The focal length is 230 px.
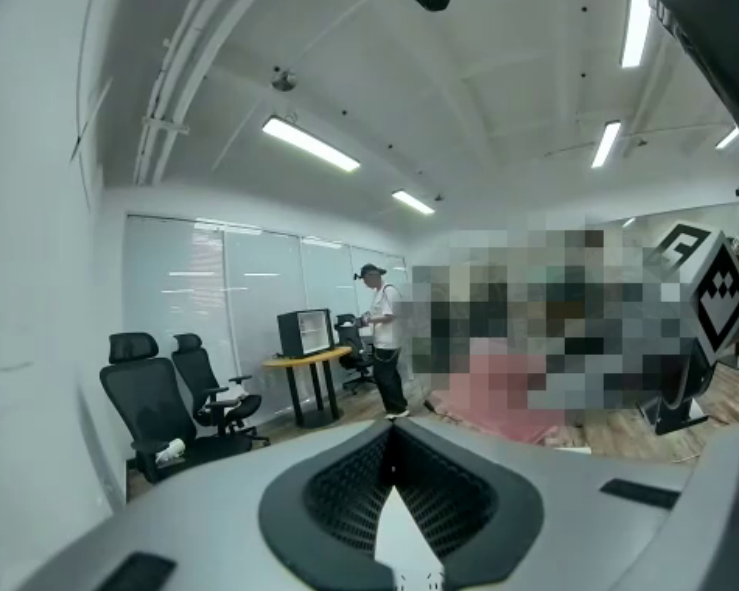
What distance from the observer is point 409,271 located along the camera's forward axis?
563.4 cm

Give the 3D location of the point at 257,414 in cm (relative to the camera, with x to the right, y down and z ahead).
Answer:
(-131.3, 136.1, 240.7)

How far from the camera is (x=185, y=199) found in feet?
7.02

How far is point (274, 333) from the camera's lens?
9.250 feet

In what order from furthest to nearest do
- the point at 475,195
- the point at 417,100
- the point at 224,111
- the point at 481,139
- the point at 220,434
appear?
the point at 475,195
the point at 481,139
the point at 417,100
the point at 224,111
the point at 220,434

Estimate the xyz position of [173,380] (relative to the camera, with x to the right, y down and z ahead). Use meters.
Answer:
(-1.300, 0.540, 1.254)

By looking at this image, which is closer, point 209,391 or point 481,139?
point 209,391

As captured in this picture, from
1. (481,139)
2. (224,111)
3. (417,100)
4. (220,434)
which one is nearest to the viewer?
(220,434)

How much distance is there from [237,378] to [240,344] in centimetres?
44.1

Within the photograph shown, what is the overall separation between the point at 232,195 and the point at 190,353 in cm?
191.0

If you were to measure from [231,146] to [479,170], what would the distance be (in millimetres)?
4339

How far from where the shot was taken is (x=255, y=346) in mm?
2593

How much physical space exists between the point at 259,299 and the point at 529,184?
5335 mm

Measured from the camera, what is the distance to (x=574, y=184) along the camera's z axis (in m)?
3.46

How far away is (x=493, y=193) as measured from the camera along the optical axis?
14.459 feet

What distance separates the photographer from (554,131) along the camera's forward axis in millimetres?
2821

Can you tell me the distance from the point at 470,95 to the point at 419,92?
70.5cm

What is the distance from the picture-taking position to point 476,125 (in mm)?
2948

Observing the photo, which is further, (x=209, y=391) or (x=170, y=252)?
(x=170, y=252)

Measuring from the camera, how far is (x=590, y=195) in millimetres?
3313

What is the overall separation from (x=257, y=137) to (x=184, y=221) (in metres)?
1.36

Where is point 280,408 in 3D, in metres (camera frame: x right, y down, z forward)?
(-1.116, 1.387, 2.652)
